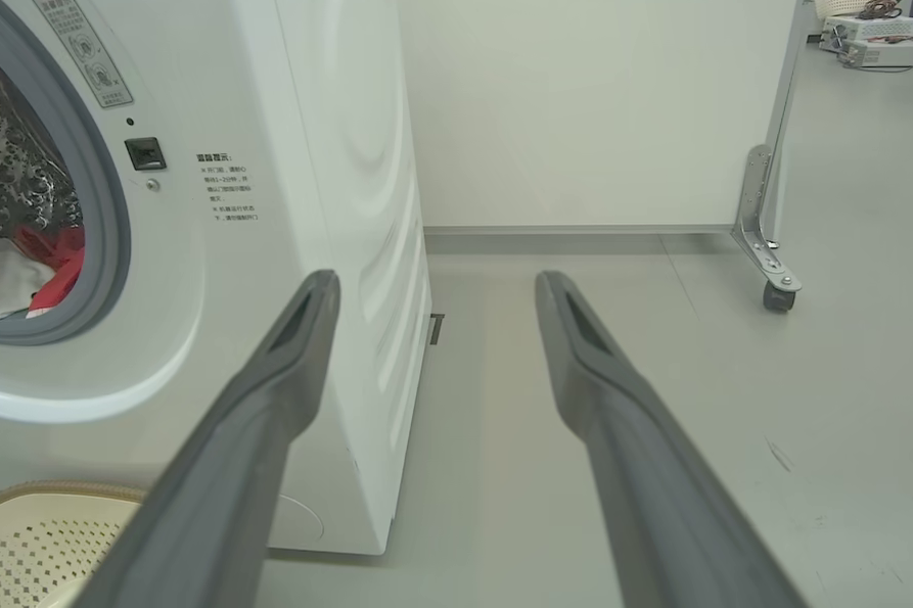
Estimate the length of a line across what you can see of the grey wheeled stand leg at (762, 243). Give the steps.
True span: about 27.0 cm
Edges: (746, 165), (777, 310)
Span in pixels = sqrt((777 - 746)^2 + (310 - 165)^2) = 148 px
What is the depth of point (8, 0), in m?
0.297
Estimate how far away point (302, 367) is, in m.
0.085
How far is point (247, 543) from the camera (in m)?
0.065
